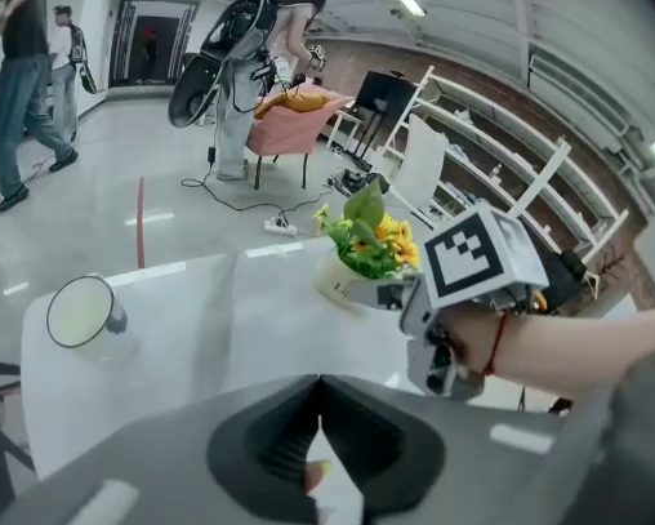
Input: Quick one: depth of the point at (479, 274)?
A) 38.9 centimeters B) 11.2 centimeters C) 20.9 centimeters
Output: B
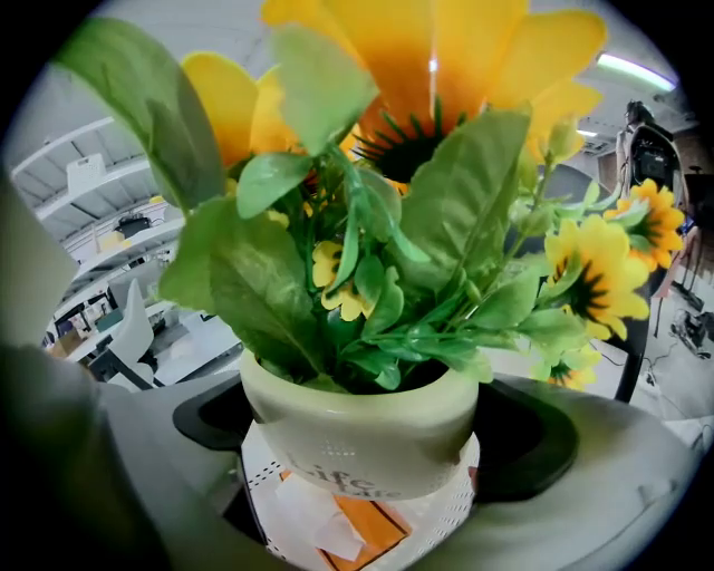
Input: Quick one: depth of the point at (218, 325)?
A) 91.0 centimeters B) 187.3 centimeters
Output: A
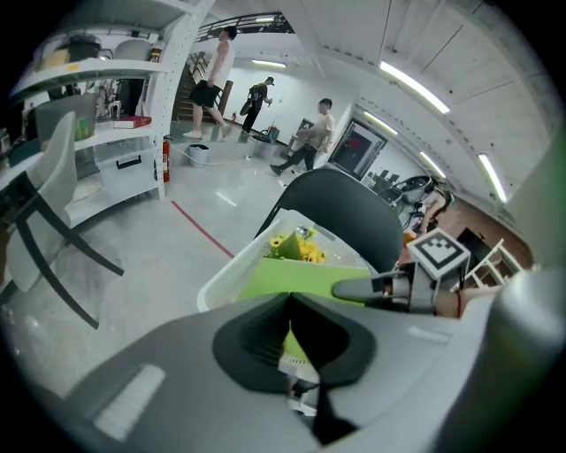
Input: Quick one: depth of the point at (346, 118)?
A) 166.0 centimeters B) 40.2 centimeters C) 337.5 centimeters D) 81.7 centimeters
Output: C
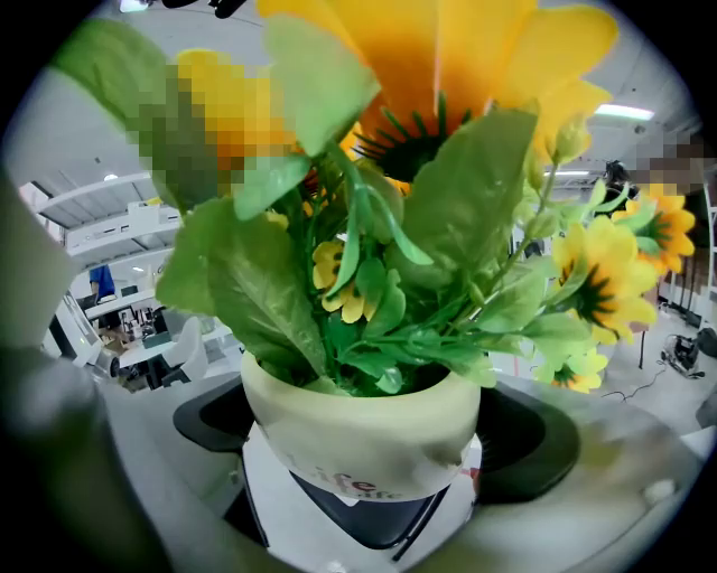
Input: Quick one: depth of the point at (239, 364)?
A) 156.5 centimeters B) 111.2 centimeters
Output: B
